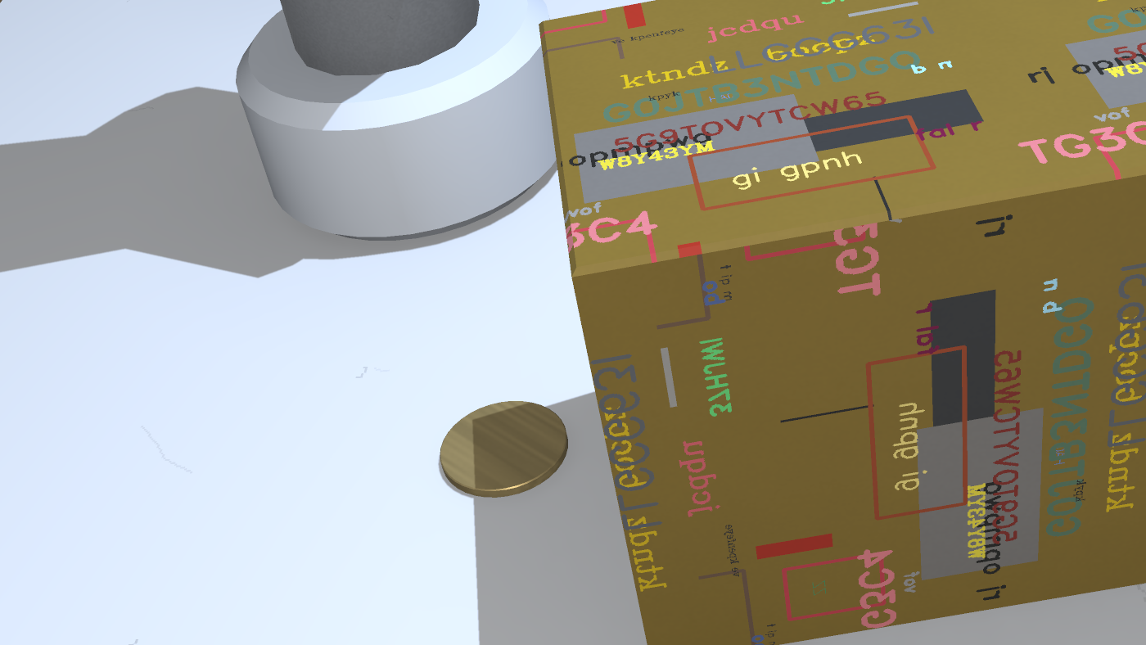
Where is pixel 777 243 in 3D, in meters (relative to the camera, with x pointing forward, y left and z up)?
(0.188, -0.025, 0.010)

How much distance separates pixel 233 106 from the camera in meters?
0.40

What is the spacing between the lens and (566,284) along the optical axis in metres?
0.31

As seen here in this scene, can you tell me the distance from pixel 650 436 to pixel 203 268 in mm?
165

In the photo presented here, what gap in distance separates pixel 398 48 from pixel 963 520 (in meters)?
0.16

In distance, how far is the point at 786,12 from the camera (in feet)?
0.75

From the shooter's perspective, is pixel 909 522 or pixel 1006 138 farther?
pixel 909 522

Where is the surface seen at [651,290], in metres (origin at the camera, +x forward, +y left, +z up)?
(0.191, -0.010, 0.004)

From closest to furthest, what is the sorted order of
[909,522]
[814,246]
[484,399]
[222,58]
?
[814,246] < [909,522] < [484,399] < [222,58]

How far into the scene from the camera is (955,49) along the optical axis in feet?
0.70

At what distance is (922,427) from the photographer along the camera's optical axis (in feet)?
0.69

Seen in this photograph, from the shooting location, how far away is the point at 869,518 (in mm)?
219

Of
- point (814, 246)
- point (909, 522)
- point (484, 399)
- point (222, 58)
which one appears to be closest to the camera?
point (814, 246)

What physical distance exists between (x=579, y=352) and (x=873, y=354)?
0.10 m

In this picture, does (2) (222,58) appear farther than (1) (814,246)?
Yes

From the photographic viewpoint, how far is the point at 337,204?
1.079 ft

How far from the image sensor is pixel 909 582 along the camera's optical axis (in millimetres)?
228

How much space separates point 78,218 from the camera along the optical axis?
365 mm

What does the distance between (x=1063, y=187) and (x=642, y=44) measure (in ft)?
0.23

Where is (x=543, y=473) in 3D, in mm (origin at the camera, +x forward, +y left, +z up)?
(270, 5, -26)

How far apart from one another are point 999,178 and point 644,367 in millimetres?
50

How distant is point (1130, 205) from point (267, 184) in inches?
8.83
